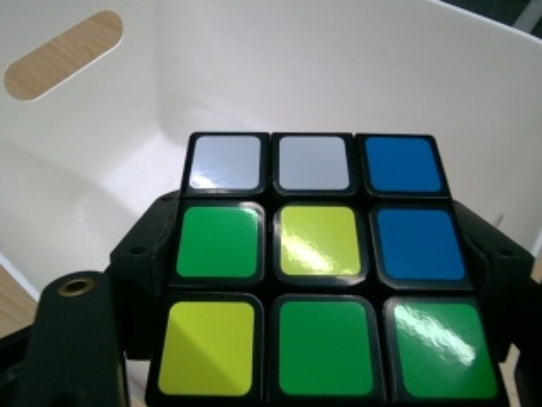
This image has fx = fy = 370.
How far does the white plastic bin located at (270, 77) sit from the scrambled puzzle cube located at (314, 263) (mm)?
about 213 mm
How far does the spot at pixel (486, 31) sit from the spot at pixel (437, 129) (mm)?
about 57 mm
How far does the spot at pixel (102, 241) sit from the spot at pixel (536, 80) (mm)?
about 269 mm
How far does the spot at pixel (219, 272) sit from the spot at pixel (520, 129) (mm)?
about 156 mm
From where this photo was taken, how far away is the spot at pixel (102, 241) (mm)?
about 266 mm
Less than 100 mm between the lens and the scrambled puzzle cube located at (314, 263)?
yes
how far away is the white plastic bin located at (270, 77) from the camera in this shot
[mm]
about 258 mm
